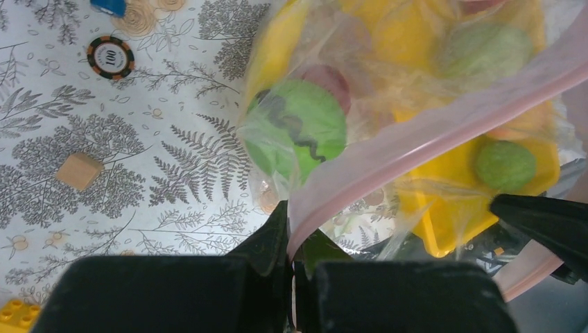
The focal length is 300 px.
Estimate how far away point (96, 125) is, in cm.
29.0
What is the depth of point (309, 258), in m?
0.079
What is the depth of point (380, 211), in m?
0.417
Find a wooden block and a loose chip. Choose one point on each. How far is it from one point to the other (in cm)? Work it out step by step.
Wooden block: pixel (79, 171), depth ≈ 27.0 cm
Loose chip: pixel (110, 55), depth ≈ 28.3 cm
Difference across the image ≈ 11.2 cm
Depth difference = 28.3 − 27.0 = 1.3 cm
Total distance = √(difference across the image² + depth difference²) = √(11.2² + 1.3²) = 11.3 cm
